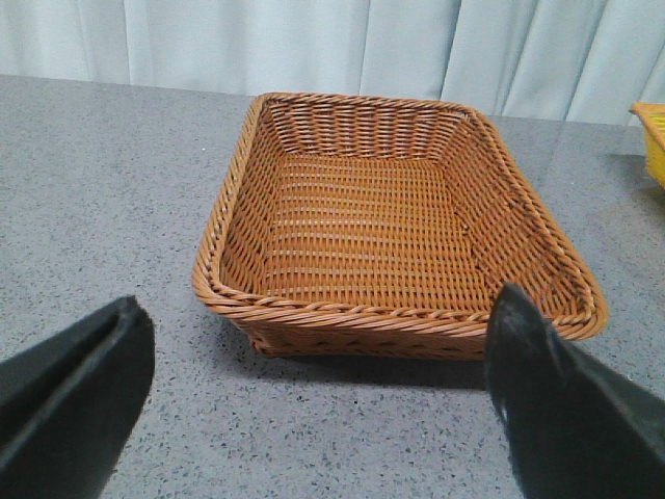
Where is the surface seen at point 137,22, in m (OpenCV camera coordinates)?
(-0.250, -0.261, 0.656)

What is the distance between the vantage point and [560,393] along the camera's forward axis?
7.9 centimetres

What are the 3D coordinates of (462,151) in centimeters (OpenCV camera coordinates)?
(13.2, -7.7, 52.2)

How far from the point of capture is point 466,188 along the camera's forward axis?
0.479 m

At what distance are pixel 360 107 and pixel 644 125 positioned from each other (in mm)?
307

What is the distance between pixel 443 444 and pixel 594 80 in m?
0.615

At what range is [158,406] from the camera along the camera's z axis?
0.950ft

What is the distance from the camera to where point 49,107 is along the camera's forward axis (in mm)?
615

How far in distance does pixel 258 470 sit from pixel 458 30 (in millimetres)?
587

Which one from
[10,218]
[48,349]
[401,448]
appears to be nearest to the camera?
[48,349]

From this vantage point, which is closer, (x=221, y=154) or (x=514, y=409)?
(x=514, y=409)

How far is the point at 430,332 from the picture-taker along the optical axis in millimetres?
272

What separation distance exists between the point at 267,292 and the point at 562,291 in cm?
19.5

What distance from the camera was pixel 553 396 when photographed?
0.266ft

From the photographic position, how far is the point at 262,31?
0.673m

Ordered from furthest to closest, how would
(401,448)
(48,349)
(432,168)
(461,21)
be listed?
(461,21) → (432,168) → (401,448) → (48,349)

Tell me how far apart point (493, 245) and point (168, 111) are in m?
0.436

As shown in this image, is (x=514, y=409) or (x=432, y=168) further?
(x=432, y=168)

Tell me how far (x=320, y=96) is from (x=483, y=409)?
35.6 cm

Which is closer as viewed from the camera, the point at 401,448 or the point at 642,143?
the point at 401,448

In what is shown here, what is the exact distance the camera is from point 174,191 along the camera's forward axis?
0.483 meters

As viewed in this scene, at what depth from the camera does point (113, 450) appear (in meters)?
0.086

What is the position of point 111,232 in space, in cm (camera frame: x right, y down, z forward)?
(-18.2, 0.5, 42.0)
